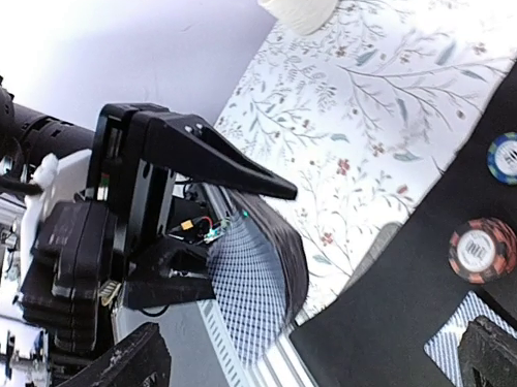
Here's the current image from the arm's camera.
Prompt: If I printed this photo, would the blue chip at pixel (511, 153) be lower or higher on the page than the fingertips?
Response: Higher

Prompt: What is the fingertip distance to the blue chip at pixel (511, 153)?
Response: About 218 mm

